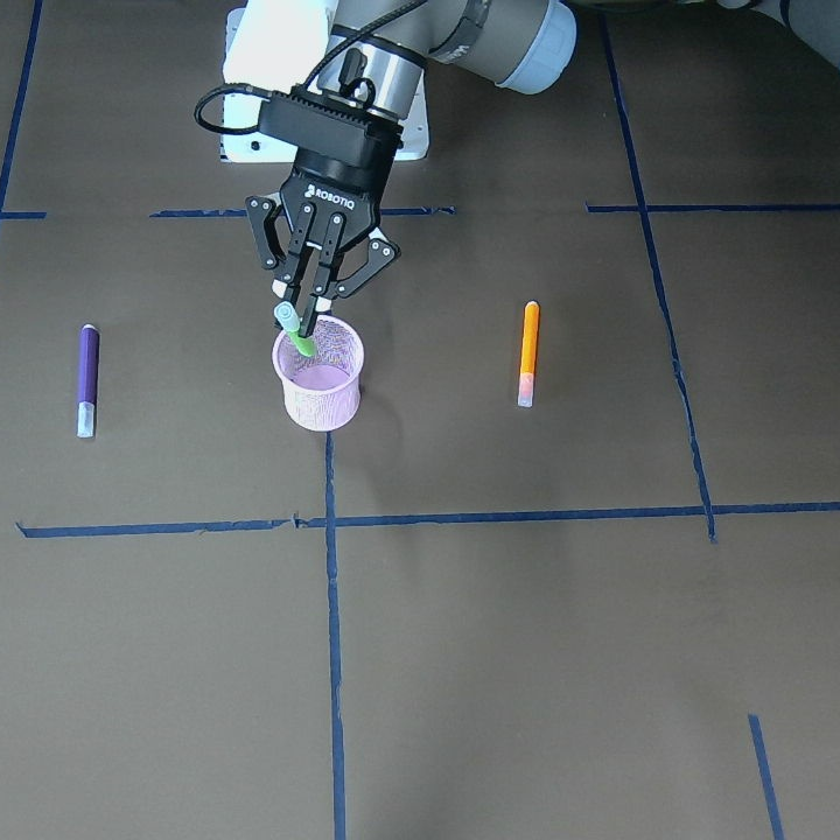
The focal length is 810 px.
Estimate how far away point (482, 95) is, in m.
1.079
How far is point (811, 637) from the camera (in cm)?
80.7
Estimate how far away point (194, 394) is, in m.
0.886
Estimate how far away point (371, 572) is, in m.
0.815
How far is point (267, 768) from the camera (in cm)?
73.5
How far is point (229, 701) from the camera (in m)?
0.756
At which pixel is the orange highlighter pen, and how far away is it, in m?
(527, 364), 0.916 m
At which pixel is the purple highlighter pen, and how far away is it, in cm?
(89, 335), 90.2 cm
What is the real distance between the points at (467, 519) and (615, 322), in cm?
31.0
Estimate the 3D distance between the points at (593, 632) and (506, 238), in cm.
47.8
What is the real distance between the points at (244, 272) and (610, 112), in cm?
54.2
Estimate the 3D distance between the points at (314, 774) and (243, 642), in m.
0.138
